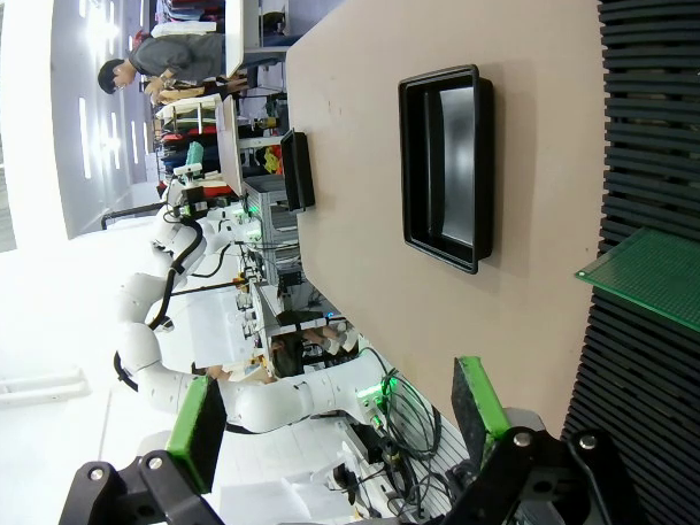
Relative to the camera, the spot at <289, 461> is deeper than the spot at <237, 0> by 5 feet.
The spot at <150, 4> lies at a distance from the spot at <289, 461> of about 23 feet.
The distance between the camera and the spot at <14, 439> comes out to 10 feet.
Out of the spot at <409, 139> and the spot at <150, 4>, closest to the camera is the spot at <409, 139>.
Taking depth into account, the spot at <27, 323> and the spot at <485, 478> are 16 feet apart.
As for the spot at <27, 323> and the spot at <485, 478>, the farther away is the spot at <27, 323>.
